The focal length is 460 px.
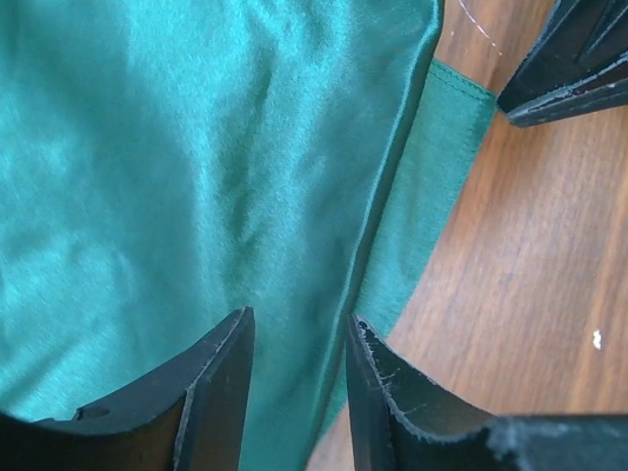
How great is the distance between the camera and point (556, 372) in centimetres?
20.9

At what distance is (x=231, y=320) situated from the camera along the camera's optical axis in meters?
0.13

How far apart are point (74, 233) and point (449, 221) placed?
0.16m

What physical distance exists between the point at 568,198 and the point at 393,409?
0.18 meters

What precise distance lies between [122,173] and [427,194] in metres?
0.13

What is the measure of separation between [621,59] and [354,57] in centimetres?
10.3

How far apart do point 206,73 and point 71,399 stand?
14.5 centimetres

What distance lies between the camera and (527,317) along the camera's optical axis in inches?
8.21

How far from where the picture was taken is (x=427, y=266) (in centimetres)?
20.4

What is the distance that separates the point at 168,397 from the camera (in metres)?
0.08

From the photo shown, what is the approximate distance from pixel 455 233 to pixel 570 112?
0.222ft

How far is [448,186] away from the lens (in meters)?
0.20

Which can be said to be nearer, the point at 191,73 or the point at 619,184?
the point at 191,73

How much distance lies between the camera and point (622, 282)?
0.21 m

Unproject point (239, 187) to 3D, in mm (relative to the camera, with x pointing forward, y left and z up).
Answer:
(195, 31, 20)

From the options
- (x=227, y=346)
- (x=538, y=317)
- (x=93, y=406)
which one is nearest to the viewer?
(x=93, y=406)

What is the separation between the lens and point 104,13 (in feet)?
0.63

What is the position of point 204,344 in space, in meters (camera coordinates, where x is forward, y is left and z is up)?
(0.112, 0.027, -0.027)

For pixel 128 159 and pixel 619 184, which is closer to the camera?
pixel 128 159

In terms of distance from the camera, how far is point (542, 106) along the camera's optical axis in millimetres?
165

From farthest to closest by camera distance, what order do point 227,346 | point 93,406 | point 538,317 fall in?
point 538,317 > point 227,346 > point 93,406

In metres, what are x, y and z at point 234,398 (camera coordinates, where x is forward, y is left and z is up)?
(0.114, 0.020, -0.041)
